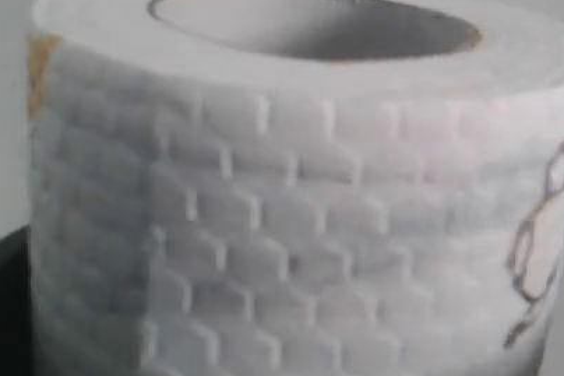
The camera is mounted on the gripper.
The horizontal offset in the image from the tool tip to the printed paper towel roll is 5 mm to the left.
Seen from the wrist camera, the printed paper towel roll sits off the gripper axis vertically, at 39 mm up.
